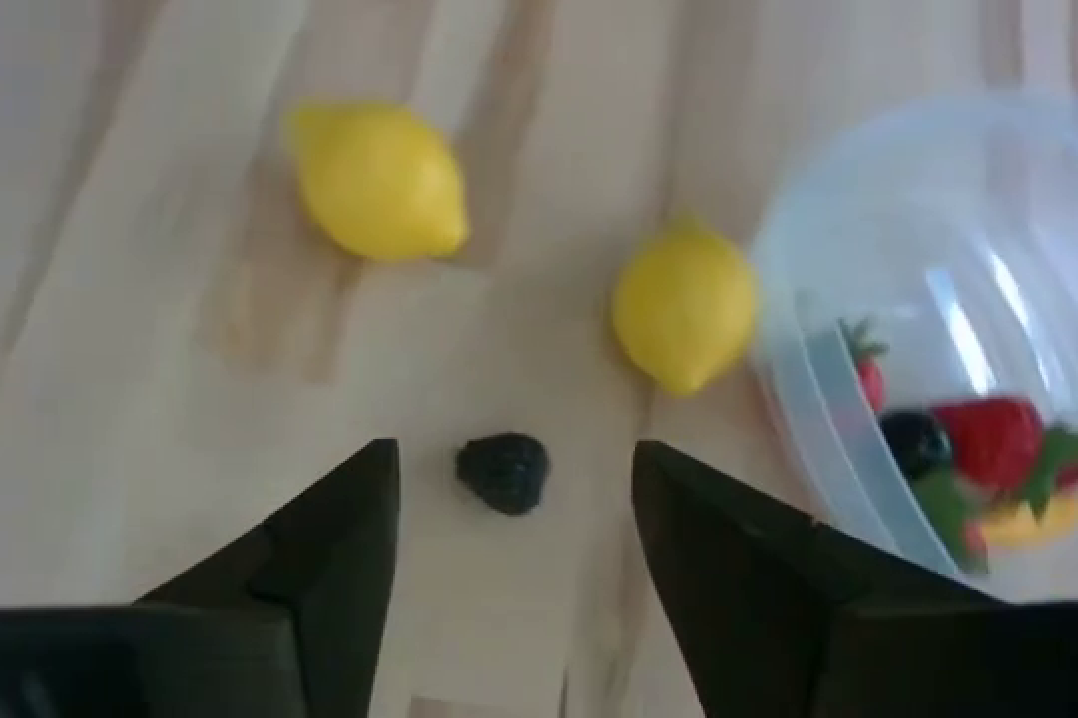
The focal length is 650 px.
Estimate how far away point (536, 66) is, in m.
0.238
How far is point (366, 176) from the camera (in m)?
0.178
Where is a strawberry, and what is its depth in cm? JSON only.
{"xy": [871, 375], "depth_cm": 20.1}
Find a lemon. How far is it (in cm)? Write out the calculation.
Location: (380, 172)
Edge pixels: (372, 102), (387, 261)
Span in pixels = sqrt((387 - 372)**2 + (261 - 102)**2) = 160 px
Real span ~ 4.4 cm
Depth = focal length * real span / span in pixels = 650 * 4.4 / 160 = 17.9 cm
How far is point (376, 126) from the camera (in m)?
0.176
